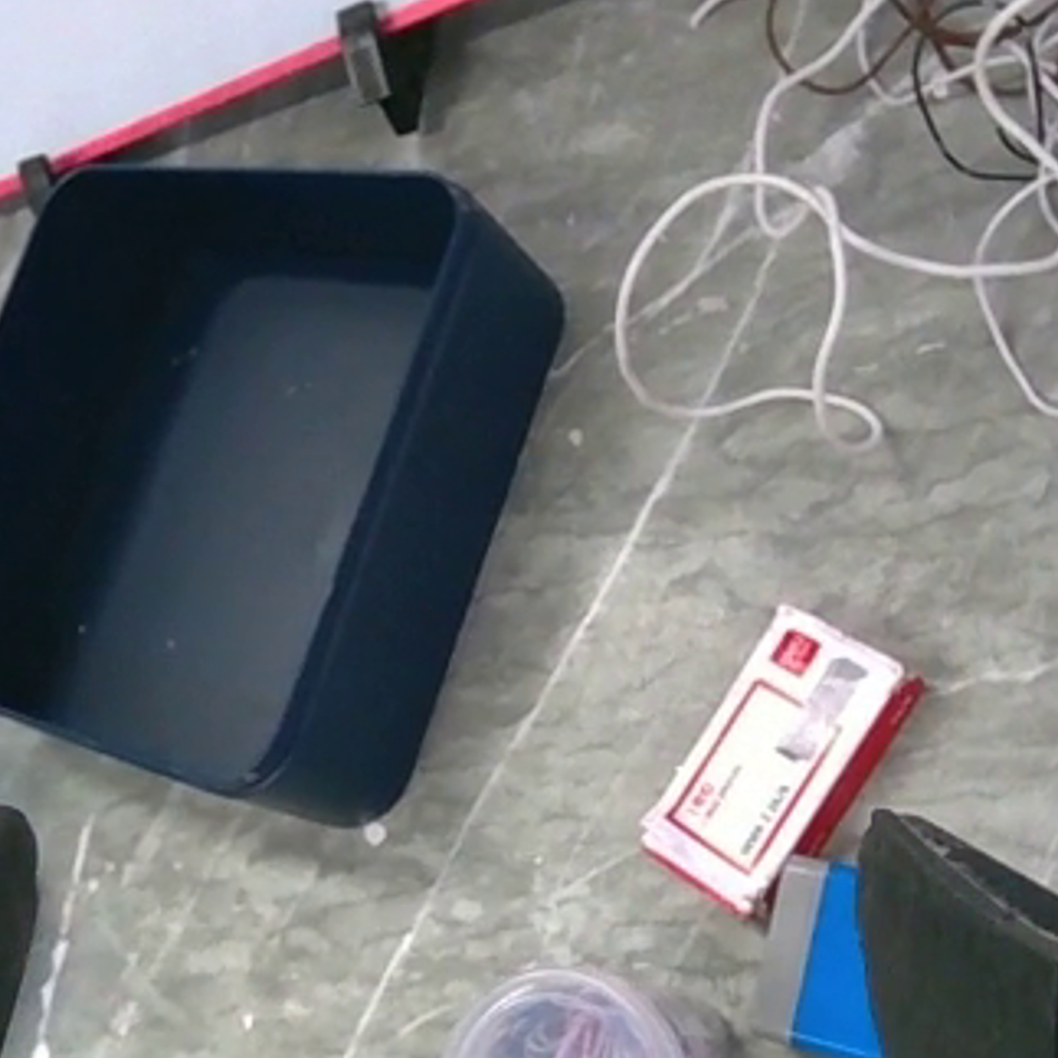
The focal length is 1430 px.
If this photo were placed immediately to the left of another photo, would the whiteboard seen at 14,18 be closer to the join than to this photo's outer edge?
no

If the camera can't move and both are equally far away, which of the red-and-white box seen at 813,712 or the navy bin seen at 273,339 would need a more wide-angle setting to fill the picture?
the navy bin

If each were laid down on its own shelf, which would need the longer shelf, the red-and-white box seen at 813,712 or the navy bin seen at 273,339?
the navy bin

